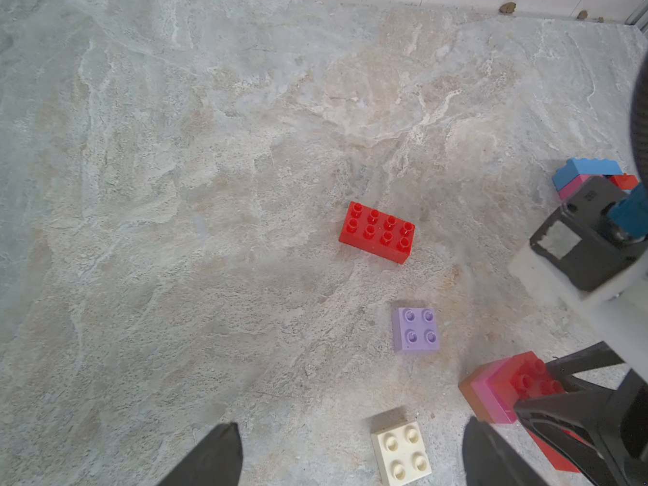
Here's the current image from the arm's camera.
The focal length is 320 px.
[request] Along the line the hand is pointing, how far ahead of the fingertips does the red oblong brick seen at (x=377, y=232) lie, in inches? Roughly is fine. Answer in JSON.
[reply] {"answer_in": 8}
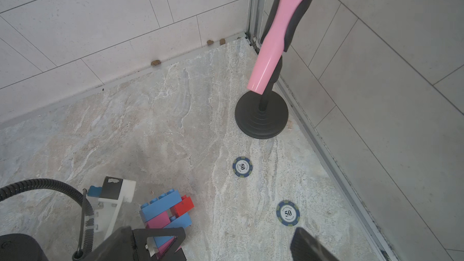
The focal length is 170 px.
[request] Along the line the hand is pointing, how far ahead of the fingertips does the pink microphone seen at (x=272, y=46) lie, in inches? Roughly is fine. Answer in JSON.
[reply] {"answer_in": 6}
